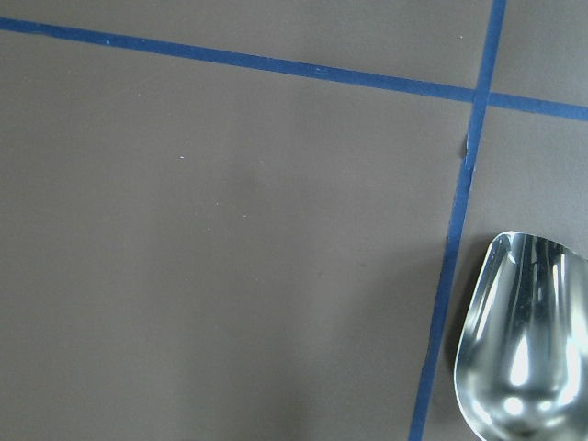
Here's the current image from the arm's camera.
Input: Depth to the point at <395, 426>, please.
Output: It's 32.0 centimeters away.
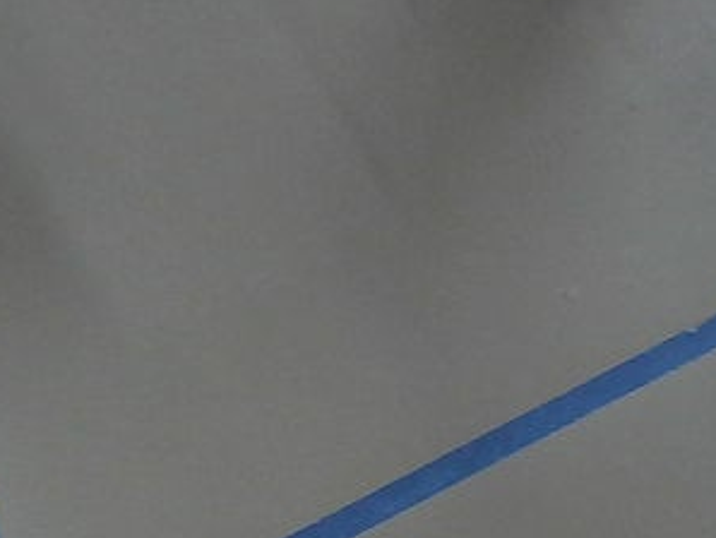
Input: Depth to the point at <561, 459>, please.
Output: It's 34.8 centimeters away.
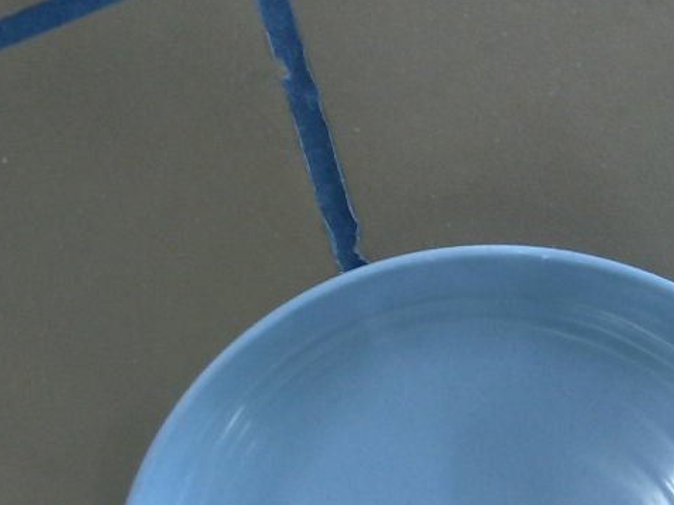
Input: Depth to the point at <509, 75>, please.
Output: It's 19.0 centimeters away.
